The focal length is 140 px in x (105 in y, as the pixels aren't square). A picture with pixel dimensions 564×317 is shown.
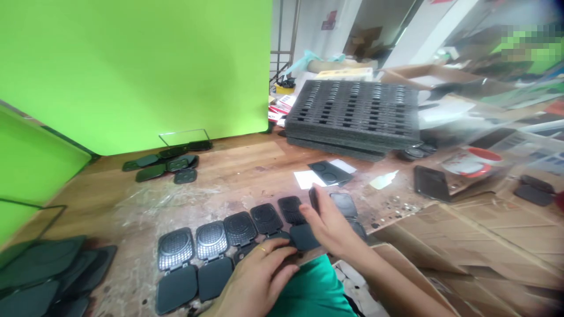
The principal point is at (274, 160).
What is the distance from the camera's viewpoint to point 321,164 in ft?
1.628

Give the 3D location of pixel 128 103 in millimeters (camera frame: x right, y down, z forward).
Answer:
(-430, -222, 413)

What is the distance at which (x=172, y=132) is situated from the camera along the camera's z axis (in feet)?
1.621

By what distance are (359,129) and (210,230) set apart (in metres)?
0.488

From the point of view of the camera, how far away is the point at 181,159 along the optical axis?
0.461m

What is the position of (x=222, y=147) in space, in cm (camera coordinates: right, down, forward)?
(-20.2, -6.6, 55.0)

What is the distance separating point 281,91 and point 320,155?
0.733 m

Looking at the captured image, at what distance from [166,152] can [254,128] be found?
0.351 metres

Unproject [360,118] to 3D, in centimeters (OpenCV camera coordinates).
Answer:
(24.1, -15.7, 39.2)

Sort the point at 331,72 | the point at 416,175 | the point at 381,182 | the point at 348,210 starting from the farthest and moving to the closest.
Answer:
the point at 331,72, the point at 416,175, the point at 381,182, the point at 348,210

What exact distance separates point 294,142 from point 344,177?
242 millimetres

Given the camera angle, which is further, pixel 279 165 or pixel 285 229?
pixel 279 165

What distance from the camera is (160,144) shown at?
1.679 feet

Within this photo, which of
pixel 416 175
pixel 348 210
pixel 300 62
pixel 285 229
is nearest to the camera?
pixel 285 229

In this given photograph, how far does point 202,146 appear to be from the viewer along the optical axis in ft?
1.736

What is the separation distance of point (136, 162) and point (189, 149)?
168 mm

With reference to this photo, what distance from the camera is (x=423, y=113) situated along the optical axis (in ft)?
1.618

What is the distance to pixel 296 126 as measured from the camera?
1.357ft

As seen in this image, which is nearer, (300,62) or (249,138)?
(249,138)

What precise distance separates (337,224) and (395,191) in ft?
1.098

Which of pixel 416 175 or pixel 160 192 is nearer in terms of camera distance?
pixel 160 192

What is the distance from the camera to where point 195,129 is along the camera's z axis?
0.514m

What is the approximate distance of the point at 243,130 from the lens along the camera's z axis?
59.0 centimetres
